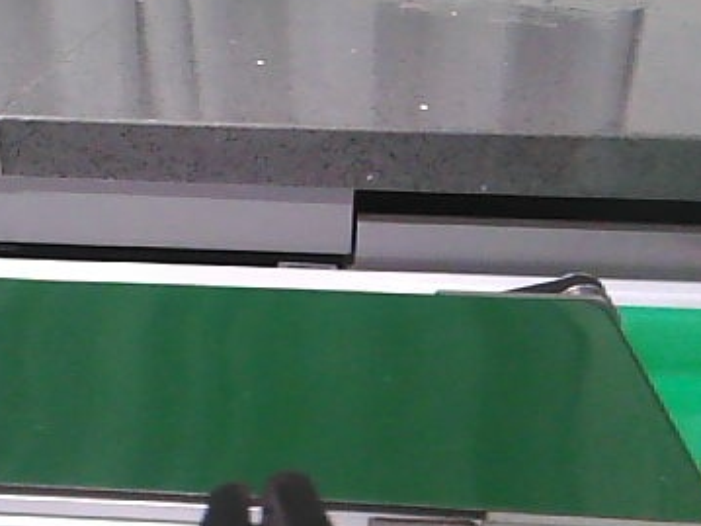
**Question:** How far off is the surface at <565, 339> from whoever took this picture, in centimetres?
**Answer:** 40.6 centimetres

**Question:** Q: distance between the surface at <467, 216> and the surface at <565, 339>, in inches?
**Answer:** 8.6 inches

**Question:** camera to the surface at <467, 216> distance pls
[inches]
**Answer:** 24.2 inches

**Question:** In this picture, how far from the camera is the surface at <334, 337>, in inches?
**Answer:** 15.6 inches

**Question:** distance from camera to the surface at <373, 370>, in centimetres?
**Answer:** 37.5 centimetres

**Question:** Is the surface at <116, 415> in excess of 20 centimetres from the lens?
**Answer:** yes

